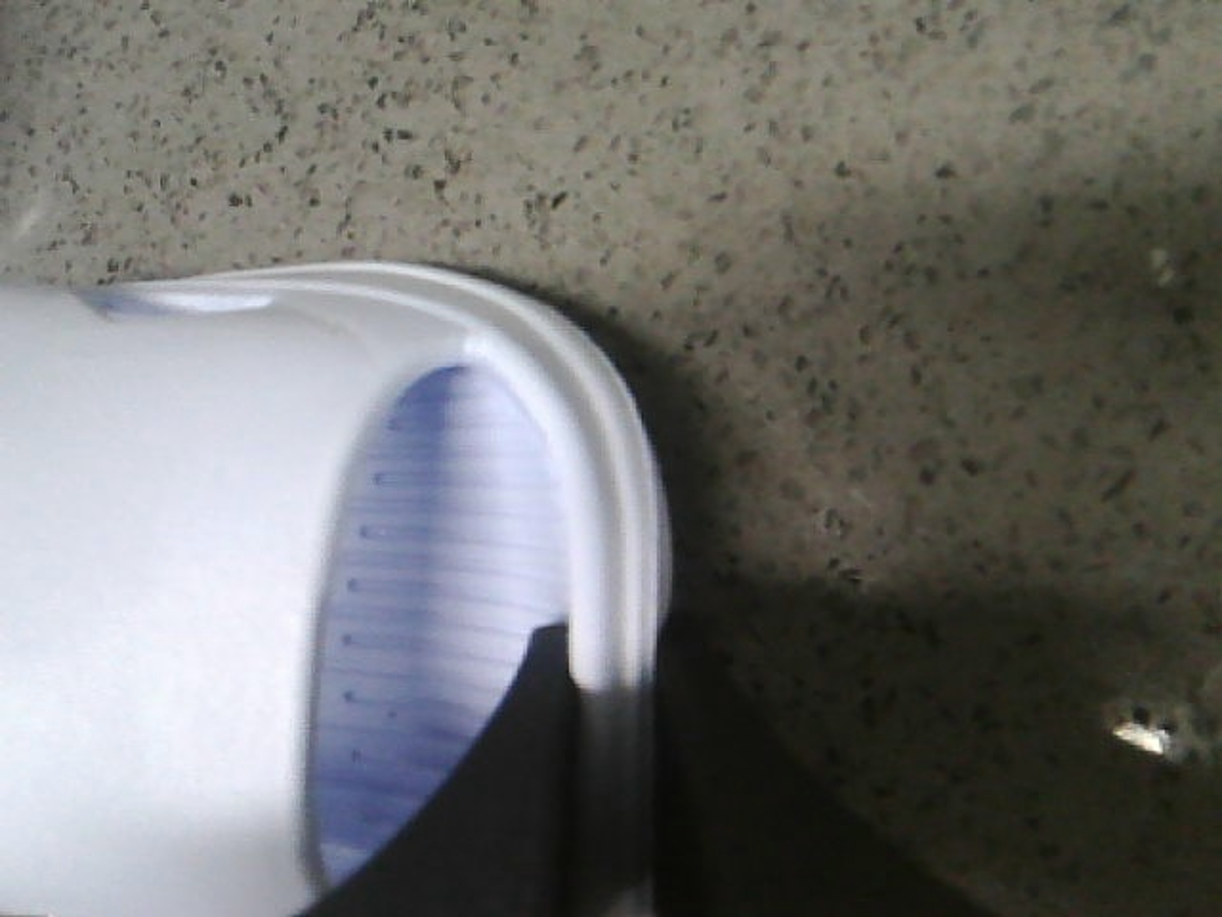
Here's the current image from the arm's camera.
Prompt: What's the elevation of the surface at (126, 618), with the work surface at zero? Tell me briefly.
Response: The surface at (126, 618) is 3.0 centimeters above the work surface.

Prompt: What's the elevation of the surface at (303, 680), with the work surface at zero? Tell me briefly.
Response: Relative to the work surface, the height of the surface at (303, 680) is 2.7 centimeters.

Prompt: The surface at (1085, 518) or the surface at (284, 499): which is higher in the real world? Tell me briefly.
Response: Of the surface at (1085, 518) and the surface at (284, 499), the surface at (284, 499) is higher.

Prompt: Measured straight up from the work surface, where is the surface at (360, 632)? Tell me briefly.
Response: The surface at (360, 632) is 1.8 centimeters above the work surface.

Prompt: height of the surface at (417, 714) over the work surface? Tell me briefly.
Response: The surface at (417, 714) is 1.5 centimeters above the work surface.

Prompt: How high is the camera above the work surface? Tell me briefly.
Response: The camera is 13.2 centimeters above the work surface.

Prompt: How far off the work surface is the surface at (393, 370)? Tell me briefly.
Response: The surface at (393, 370) is 2.0 centimeters above the work surface.

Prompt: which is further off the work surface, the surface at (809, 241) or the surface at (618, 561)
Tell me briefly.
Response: The one that's higher is the surface at (618, 561).

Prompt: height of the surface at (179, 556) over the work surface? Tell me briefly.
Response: The surface at (179, 556) is 2.9 centimeters above the work surface.

